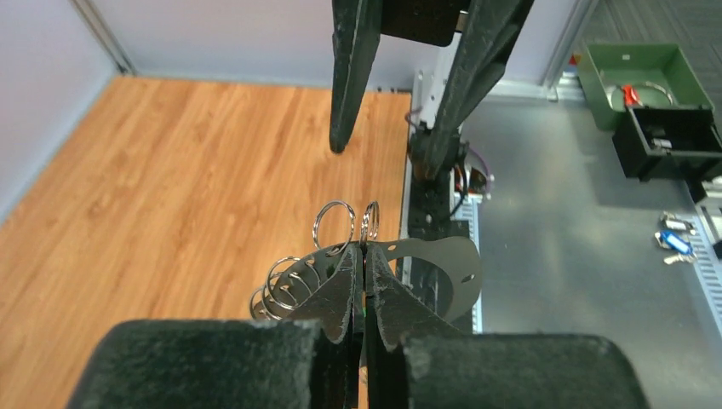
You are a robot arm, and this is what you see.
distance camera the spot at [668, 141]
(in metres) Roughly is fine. 0.70 m
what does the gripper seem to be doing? holding a flat grey piece with metal rings
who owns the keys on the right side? can't tell from the photo
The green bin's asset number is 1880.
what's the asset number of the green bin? The green bin's asset number is 1880.
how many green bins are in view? one
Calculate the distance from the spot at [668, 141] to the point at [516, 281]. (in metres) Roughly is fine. 0.45 m
